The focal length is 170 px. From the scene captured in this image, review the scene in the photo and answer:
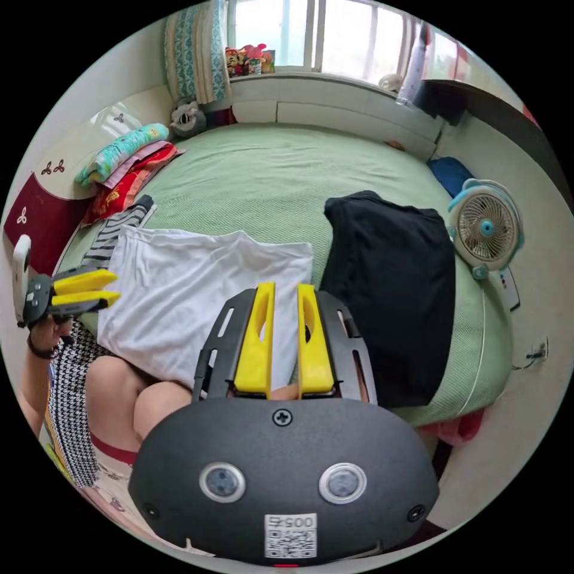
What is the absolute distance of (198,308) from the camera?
30.0 centimetres

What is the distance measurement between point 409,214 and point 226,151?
2.733 ft

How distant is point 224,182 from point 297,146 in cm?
48.2

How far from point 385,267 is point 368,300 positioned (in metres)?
0.059

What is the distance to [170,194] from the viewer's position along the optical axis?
0.463 metres

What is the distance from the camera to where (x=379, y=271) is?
0.671ft

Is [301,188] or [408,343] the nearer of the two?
[408,343]

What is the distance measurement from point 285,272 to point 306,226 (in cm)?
13.7

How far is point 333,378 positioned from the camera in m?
0.062

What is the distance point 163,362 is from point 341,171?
2.610 ft

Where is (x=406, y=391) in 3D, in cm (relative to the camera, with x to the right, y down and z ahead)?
(16.9, 14.5, 17.9)

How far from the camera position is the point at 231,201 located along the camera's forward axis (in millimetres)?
424

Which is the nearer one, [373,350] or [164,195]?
[373,350]

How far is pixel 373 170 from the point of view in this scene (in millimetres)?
559

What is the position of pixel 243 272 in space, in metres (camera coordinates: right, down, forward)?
(-0.093, -0.037, 0.333)

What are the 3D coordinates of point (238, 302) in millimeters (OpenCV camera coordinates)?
(-30, 7, 97)

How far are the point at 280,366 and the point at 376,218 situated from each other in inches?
11.19

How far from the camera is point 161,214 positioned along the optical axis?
1.338 ft

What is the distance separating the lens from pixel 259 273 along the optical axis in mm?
331

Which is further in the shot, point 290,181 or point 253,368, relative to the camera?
point 290,181

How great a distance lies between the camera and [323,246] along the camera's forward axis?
35.6 cm

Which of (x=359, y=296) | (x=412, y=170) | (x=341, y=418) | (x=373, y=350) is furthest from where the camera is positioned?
(x=412, y=170)

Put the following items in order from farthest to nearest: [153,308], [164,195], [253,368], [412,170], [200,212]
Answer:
1. [412,170]
2. [164,195]
3. [200,212]
4. [153,308]
5. [253,368]
